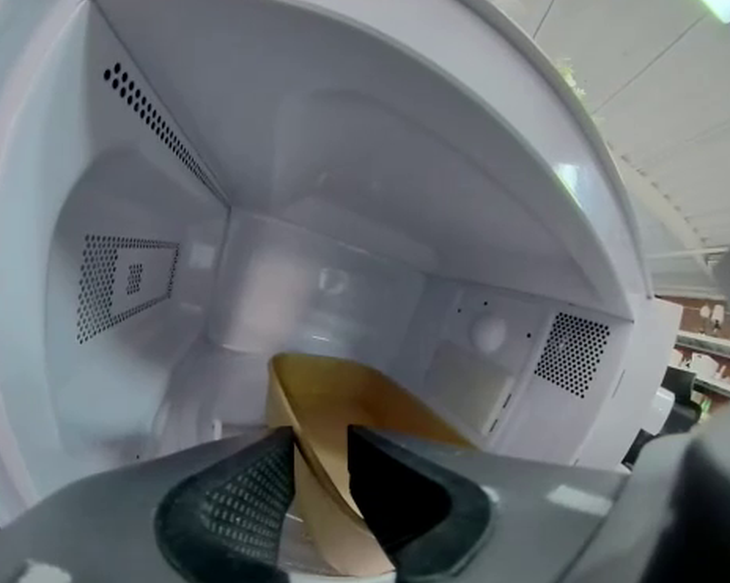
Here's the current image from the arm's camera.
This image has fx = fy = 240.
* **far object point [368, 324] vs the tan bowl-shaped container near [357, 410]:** Point [368, 324]
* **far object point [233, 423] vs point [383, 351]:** Point [383, 351]
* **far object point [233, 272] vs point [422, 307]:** Point [422, 307]
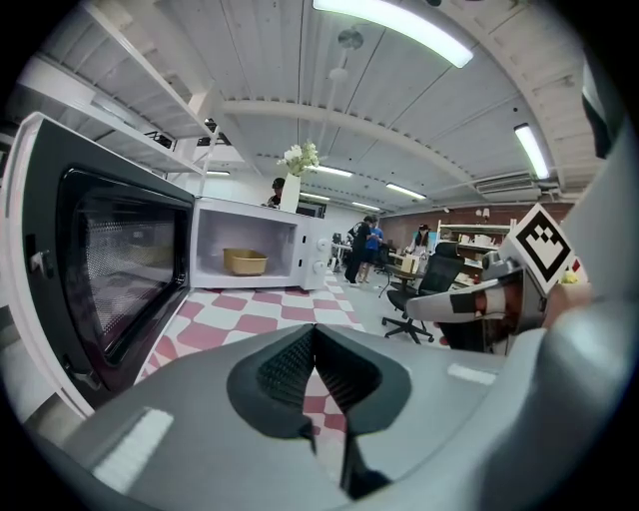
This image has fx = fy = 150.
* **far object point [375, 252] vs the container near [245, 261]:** Point [375, 252]
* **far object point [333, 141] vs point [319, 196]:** Point [319, 196]
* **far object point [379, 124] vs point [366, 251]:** Point [366, 251]
